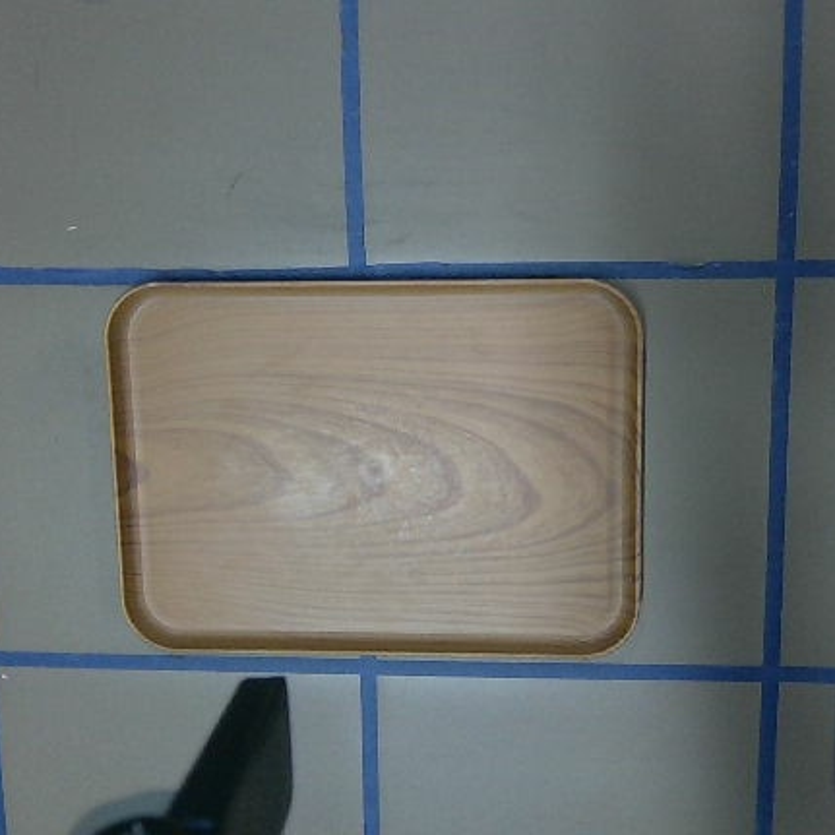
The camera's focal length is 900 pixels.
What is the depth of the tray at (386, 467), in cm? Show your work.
Actual size ≈ 31.4 cm
Edge pixels: (115, 468), (640, 468)
Apparent size = 640 - 115 = 525 px
Depth = focal length × actual size / apparent size = 900 × 31.4 / 525 = 53.8 cm
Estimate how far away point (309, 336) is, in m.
0.524
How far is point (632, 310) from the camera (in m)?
0.501
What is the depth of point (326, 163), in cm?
51.3
